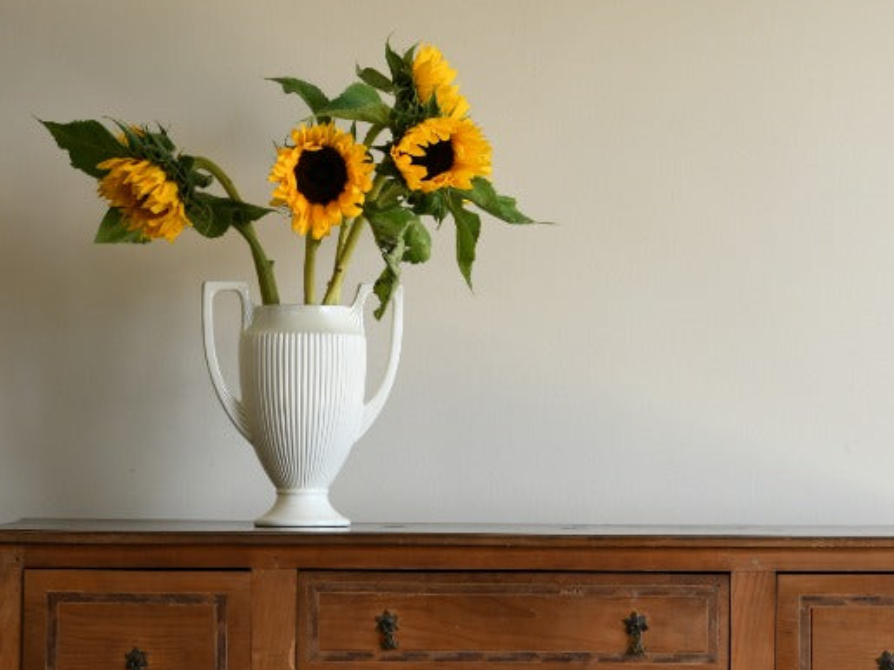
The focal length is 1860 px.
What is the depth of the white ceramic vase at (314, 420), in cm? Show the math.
Edge pixels: (305, 303), (305, 528)
Actual span ~ 29.8 cm
Span in the image = 528 - 303 = 225 px
Depth = focal length * actual span / span in the image = 1860 * 29.8 / 225 = 246.3 cm
